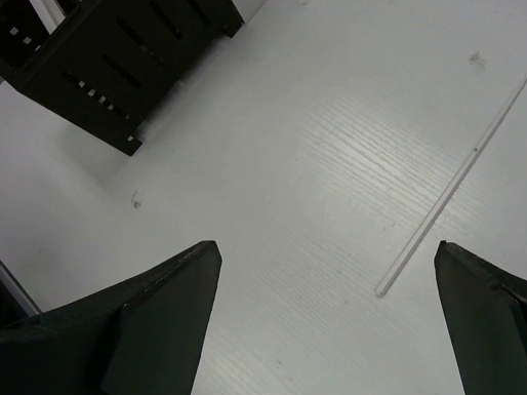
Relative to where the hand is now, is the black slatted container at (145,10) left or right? left
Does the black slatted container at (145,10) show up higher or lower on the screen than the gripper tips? higher
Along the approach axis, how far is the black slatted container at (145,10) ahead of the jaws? 262 millimetres
